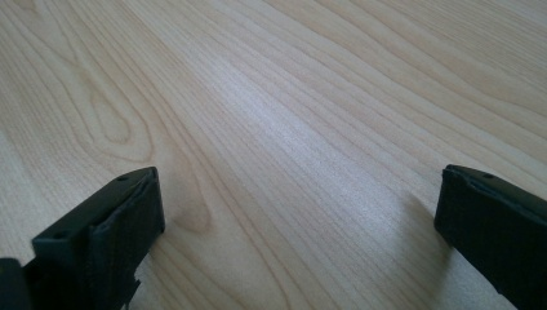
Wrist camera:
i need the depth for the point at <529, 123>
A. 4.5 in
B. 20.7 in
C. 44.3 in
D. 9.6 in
A
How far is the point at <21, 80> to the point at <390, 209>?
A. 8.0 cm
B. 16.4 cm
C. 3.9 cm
B
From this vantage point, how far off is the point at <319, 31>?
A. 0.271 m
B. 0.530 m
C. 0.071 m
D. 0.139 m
D
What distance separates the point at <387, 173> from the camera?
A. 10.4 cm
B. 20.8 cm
A
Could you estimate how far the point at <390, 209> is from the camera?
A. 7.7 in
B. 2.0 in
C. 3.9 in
C
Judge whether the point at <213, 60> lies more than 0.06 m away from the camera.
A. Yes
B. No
A
